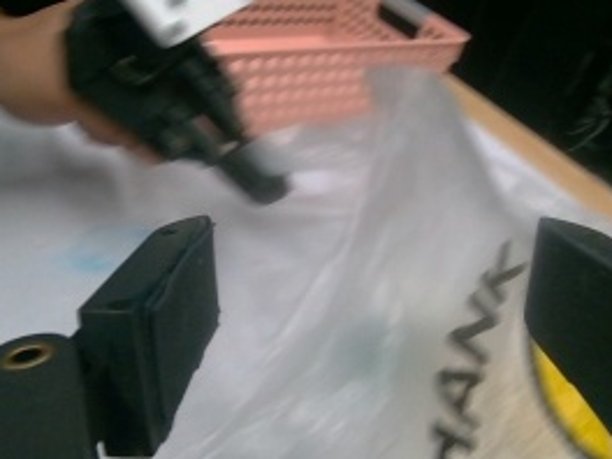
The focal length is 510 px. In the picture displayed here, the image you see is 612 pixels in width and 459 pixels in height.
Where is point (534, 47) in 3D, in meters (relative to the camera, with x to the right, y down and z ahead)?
(0.636, -0.506, 1.369)

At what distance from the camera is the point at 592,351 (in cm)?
8.2

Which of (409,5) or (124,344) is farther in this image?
(409,5)

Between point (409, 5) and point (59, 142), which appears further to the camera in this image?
point (409, 5)

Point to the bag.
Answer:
(446,191)

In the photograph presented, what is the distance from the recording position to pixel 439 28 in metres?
0.51

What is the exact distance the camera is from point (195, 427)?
24.1 centimetres

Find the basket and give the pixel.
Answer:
(330, 38)

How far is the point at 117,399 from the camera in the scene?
0.234 feet

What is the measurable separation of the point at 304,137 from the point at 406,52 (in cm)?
12.2

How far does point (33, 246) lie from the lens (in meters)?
0.31

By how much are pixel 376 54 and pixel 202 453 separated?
1.136 ft

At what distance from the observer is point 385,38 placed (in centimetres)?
57.8

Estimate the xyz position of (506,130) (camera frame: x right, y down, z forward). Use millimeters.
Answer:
(236, -116, 579)

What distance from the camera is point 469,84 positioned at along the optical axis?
1477 mm

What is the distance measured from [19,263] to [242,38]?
38.8 cm

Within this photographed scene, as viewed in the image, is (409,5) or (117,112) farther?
(409,5)

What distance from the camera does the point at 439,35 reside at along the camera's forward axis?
51.8 centimetres

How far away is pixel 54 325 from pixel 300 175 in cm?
21.2
